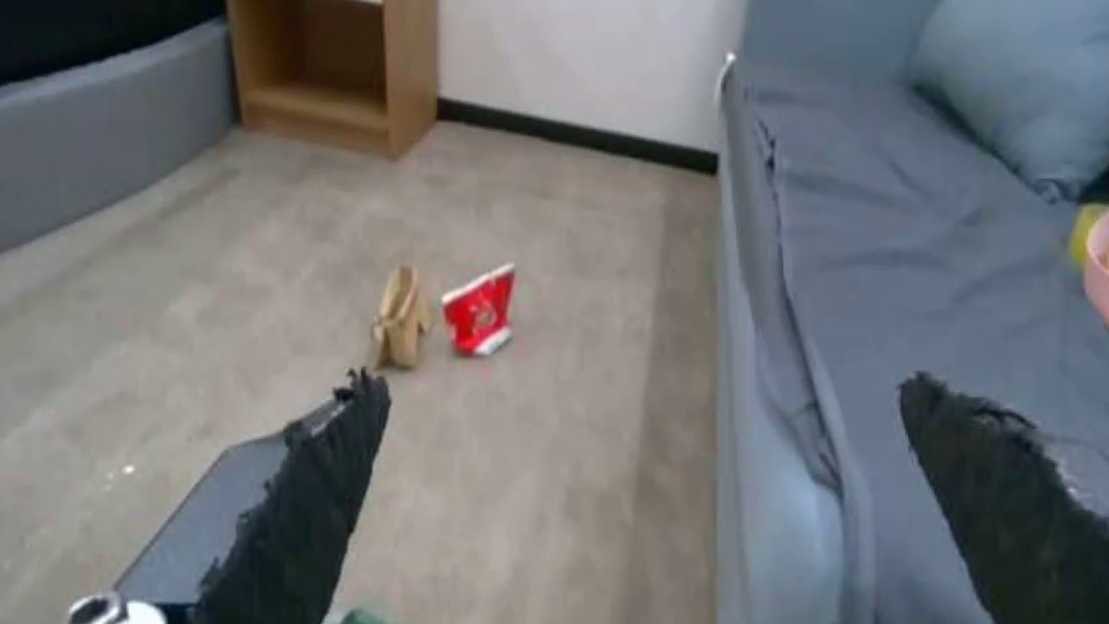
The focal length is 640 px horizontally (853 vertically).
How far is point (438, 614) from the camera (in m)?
0.703
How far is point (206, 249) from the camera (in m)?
1.174
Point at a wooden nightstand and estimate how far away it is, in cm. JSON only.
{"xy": [297, 21], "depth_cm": 173.8}
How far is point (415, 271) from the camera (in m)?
1.230
